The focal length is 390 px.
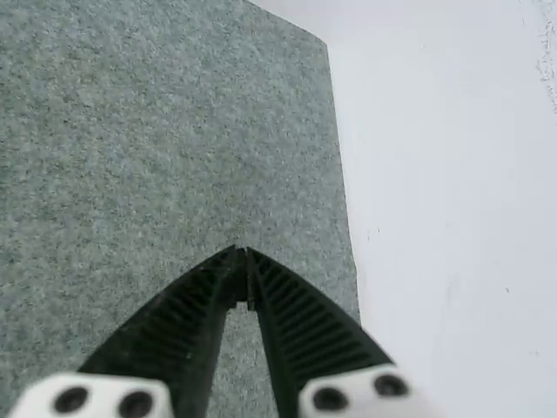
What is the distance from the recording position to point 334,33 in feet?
1.40

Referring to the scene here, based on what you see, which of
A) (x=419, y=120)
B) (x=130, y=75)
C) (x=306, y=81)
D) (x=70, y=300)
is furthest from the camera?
(x=306, y=81)

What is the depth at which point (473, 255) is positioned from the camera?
30.4 centimetres

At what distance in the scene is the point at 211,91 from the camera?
332mm

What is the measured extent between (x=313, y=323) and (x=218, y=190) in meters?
0.23

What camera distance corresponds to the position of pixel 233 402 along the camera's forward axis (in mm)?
298

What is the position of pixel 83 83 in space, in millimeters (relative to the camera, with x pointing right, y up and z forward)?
(-130, 83, 273)

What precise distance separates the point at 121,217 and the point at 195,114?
0.10 m

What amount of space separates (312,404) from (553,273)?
262mm

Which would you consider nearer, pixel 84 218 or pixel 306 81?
pixel 84 218

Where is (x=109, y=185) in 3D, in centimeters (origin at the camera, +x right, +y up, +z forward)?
(-11.1, 1.2, 26.8)

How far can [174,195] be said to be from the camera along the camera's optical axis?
293 mm

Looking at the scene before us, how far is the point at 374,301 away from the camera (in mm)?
362

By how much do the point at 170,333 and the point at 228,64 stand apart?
0.30 meters

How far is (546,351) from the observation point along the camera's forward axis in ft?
0.86

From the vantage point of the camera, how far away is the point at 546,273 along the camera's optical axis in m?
0.27

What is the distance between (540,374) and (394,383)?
0.25 metres

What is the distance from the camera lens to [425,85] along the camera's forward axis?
0.35 metres

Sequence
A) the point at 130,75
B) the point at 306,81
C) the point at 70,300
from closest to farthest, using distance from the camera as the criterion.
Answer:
1. the point at 70,300
2. the point at 130,75
3. the point at 306,81

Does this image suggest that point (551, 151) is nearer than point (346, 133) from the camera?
Yes

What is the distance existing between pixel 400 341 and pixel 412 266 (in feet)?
0.22

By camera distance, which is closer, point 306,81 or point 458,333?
point 458,333

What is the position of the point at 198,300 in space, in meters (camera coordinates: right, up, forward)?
(-0.020, -0.026, 0.108)
